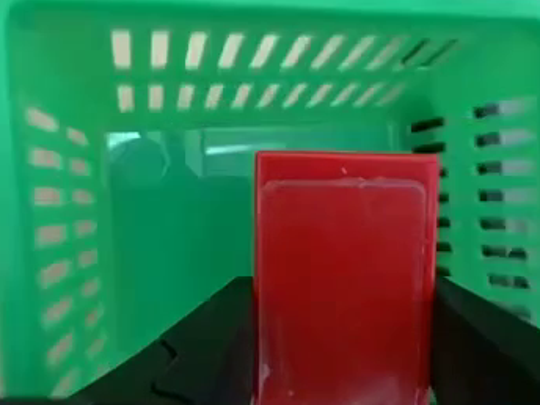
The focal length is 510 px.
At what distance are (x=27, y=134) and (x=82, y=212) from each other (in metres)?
0.03

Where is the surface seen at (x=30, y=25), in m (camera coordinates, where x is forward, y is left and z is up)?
(0.084, 0.039, 0.029)

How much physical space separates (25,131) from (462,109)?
9.6 cm

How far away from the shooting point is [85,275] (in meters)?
0.12

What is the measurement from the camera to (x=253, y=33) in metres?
0.10

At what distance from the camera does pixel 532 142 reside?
0.11 m

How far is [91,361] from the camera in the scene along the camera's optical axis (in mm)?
120

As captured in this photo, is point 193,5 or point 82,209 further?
point 82,209

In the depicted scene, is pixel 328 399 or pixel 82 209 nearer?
pixel 328 399

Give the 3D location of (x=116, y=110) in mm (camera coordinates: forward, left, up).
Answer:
(127, 37, 23)

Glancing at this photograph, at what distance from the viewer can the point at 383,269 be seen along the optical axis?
9.1 cm

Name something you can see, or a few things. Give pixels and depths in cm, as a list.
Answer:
- green basket [272,33]: 9.8 cm
- red block [344,270]: 9.1 cm

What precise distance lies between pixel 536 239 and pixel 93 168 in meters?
0.11

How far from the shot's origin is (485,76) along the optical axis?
11.3 centimetres

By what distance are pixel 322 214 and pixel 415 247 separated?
0.71 inches

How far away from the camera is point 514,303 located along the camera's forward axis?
0.11 meters

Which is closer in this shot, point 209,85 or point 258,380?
point 258,380

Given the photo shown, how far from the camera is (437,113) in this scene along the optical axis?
5.28 inches
